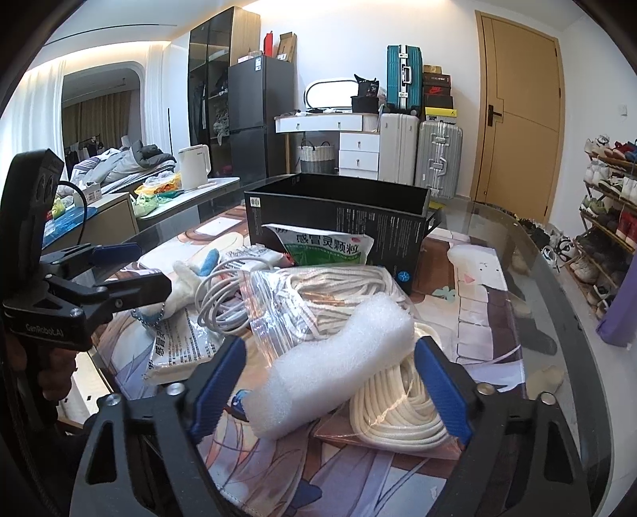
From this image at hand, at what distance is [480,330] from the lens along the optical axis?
0.566ft

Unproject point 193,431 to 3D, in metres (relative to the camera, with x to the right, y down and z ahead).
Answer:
(-0.041, 0.046, 0.053)

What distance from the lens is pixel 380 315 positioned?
0.345 feet

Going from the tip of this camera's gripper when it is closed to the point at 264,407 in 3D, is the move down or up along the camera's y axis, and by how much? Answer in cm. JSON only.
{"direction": "down", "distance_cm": 2.5}

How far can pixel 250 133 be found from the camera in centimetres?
204.8

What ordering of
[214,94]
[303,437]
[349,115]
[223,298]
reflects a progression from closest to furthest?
[303,437] < [223,298] < [349,115] < [214,94]

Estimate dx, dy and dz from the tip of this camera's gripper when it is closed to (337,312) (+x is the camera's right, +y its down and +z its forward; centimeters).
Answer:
(0.3, -1.5, 1.6)

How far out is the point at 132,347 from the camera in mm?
144

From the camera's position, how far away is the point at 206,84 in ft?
6.33

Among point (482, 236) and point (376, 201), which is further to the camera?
point (482, 236)

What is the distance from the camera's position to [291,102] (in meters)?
2.10

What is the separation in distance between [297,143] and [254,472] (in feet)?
8.62

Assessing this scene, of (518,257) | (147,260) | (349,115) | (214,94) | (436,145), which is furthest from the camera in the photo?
(214,94)

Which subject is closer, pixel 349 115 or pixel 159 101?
pixel 349 115

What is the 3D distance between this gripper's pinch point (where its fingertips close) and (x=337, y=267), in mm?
68

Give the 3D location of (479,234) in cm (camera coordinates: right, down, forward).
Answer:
(25.7, -7.2, 36.2)

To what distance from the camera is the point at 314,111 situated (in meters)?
1.84

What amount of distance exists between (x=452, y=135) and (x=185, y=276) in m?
1.92

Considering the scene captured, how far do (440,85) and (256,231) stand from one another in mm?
2096

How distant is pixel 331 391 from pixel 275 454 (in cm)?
5.0

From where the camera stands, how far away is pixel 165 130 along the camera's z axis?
7.799ft

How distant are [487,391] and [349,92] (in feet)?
8.26

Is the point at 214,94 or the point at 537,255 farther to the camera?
the point at 214,94

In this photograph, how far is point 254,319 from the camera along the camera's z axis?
0.14 meters

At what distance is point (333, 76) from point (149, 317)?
2.65m

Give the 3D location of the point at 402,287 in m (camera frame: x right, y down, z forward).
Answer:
(0.064, 0.010, 0.210)

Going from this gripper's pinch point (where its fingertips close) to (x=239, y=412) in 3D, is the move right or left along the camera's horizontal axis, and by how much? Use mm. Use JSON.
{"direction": "left", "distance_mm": 54}
